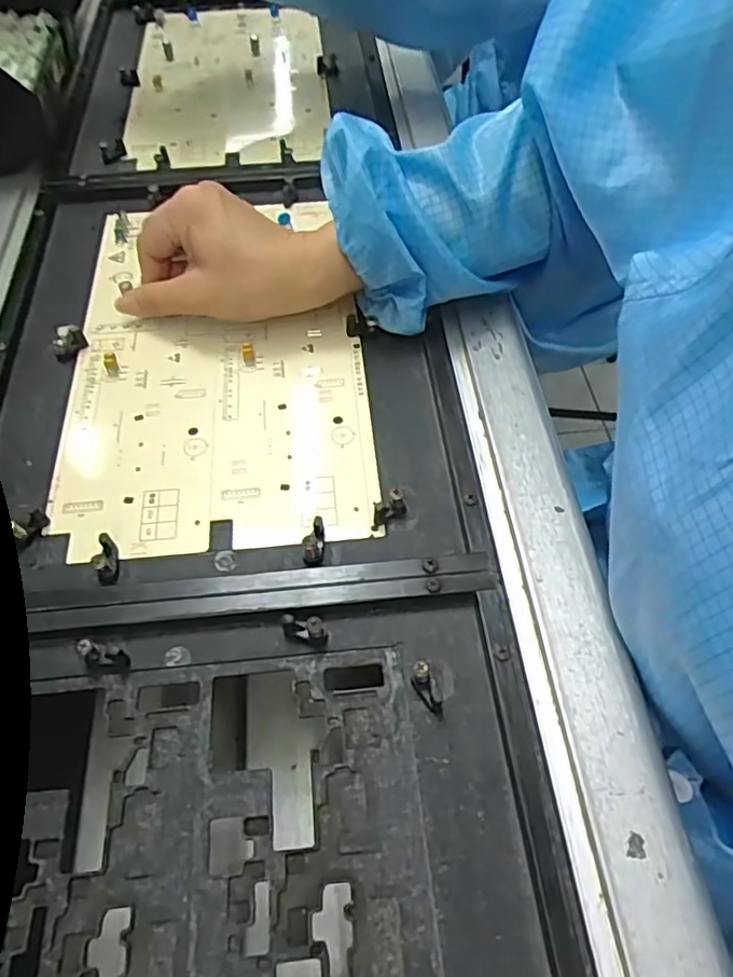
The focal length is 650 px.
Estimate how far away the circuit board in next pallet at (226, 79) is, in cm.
57.5
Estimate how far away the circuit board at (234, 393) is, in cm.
40.1
